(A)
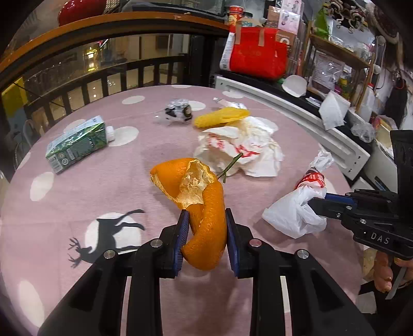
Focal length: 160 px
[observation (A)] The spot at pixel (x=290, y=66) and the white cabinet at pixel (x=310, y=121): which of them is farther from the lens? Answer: the spot at pixel (x=290, y=66)
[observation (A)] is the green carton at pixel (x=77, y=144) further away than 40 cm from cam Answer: no
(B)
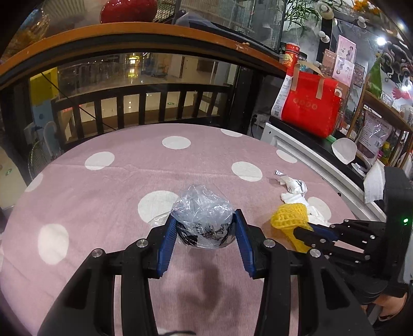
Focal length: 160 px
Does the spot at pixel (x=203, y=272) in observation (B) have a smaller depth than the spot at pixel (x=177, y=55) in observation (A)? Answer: yes
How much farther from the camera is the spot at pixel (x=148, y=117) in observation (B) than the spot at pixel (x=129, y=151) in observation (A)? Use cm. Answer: 71.5 cm
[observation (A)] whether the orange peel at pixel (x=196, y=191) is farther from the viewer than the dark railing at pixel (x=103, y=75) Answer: no
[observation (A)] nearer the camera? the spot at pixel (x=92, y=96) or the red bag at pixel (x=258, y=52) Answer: the red bag at pixel (x=258, y=52)
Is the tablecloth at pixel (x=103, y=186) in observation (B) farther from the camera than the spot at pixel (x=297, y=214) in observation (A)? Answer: yes
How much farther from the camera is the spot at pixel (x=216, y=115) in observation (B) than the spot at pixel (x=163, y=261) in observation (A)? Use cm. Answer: 118.9 cm
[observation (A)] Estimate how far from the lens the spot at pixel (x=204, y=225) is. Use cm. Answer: roughly 9.1 cm
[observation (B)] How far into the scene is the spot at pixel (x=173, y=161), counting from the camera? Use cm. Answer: roughly 31.9 cm
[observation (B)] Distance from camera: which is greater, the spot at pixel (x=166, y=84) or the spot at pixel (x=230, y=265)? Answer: the spot at pixel (x=166, y=84)
